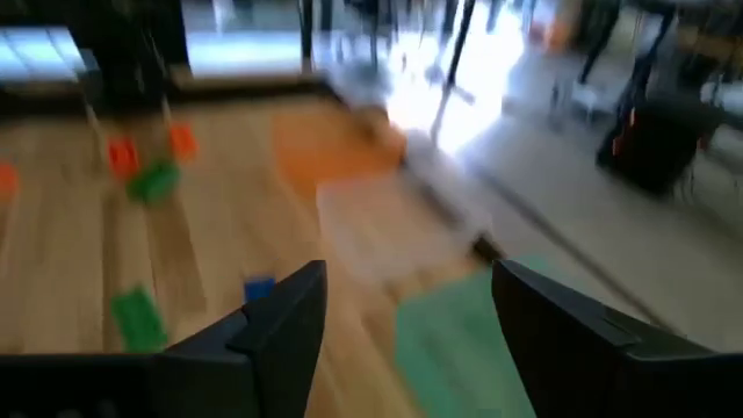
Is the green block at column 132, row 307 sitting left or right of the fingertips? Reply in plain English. To grasp the green block at column 132, row 307, the jaws have to slide left.
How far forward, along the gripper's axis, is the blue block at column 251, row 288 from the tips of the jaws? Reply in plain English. Only counting the approach direction, the blue block at column 251, row 288 is forward of the fingertip plane by 239 millimetres.
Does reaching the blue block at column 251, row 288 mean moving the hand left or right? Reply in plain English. Measured against the claw, the blue block at column 251, row 288 lies left.
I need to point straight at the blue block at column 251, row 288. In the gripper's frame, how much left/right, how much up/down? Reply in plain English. Aligning the claw with the blue block at column 251, row 288 in the gripper's frame takes 144 millimetres left and 158 millimetres down.
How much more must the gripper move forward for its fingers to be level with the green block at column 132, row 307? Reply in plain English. The axial distance from the jaws to the green block at column 132, row 307 is 205 millimetres.
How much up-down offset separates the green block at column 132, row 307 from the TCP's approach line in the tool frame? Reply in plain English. In the wrist view, the vertical jog that puts the tool tip in line with the green block at column 132, row 307 is 158 millimetres down.
